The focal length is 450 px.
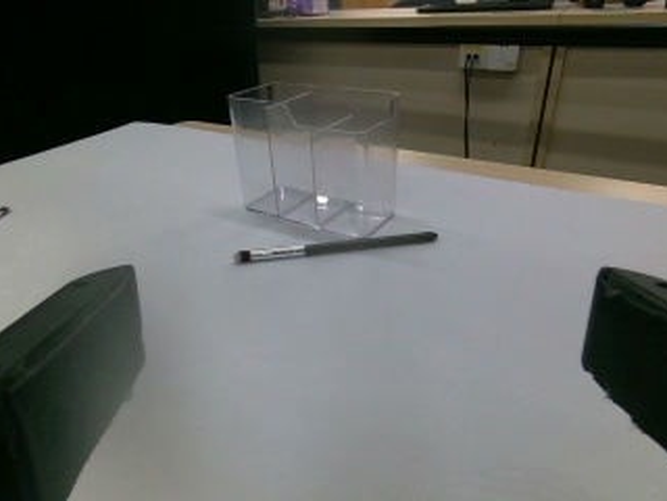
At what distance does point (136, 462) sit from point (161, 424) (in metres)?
0.020

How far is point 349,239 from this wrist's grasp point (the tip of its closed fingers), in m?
0.243

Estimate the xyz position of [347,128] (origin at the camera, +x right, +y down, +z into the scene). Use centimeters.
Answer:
(1.1, -10.0, 36.9)

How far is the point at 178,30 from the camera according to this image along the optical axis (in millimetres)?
1125

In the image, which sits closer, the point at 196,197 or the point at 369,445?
the point at 369,445

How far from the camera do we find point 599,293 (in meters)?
0.086

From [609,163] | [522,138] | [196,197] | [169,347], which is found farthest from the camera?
[522,138]

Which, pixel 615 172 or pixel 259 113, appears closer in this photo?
pixel 259 113

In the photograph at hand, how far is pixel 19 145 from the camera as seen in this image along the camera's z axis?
84.2 centimetres

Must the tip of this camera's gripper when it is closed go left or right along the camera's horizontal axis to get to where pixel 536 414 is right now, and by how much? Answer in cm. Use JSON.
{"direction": "right", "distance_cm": 8.7}

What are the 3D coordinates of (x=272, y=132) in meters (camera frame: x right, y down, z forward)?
(-0.048, -0.091, 0.349)

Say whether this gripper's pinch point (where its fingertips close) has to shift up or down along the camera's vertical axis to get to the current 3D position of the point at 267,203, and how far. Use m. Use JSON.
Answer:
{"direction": "up", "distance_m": 0.047}

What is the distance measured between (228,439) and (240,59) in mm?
1345

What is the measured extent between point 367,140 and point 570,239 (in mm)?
170

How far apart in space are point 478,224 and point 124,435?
28.8 centimetres

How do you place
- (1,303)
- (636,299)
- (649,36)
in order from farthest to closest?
(649,36) → (1,303) → (636,299)

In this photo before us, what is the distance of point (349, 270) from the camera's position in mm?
318

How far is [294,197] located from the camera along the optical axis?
367 mm

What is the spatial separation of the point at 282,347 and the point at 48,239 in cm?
25.6

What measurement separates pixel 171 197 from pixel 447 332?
0.306 m

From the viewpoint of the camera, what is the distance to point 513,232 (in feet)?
1.163

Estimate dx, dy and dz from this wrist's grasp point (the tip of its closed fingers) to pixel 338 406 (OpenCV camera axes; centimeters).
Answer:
(-0.3, 6.8, 10.5)

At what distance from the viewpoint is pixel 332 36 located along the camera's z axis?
1.341 metres

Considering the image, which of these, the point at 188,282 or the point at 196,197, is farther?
the point at 196,197

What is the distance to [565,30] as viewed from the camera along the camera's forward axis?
3.597 feet

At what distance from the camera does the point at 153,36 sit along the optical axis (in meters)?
1.062

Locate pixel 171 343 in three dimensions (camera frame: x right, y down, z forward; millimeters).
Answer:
(-94, 54, 260)
